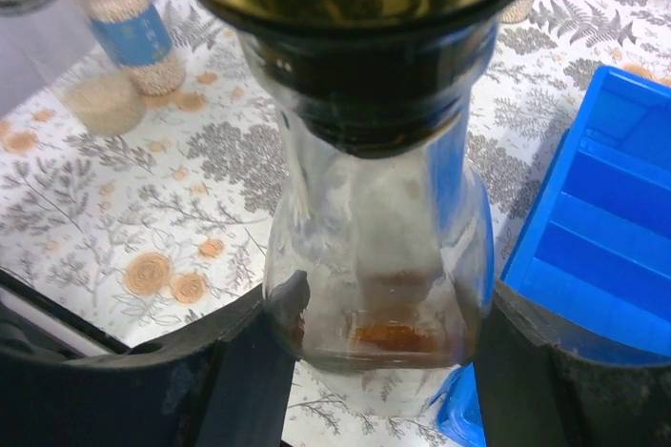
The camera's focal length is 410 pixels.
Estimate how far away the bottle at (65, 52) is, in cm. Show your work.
True span: about 5.8 cm
Edge pixels: (40, 74), (91, 31)
Span in the image = sqrt((91 - 40)^2 + (74 - 31)^2) = 67 px
Depth = focal length * true span / span in the image = 410 * 5.8 / 67 = 35.5 cm
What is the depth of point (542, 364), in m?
0.075
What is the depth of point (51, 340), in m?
0.324
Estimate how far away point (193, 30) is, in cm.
51.1
